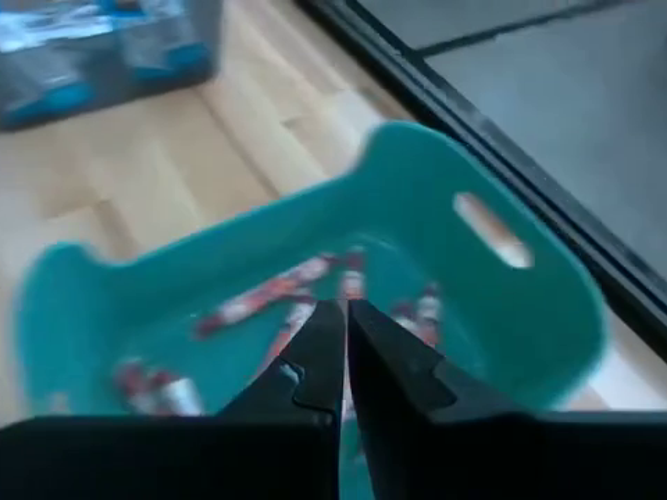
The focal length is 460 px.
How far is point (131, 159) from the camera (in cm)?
29.8
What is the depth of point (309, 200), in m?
0.236
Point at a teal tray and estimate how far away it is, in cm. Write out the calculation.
Position in the image: (104, 311)
Endpoints: (31, 271), (580, 264)
Size in the image = sqrt((580 - 31)**2 + (271 - 264)**2) = 549 px
Physical size ~ 21.5 cm
Distance from the camera = focal length * physical size / size in the image = 460 * 21.5 / 549 = 18.0 cm
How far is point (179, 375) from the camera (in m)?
0.219
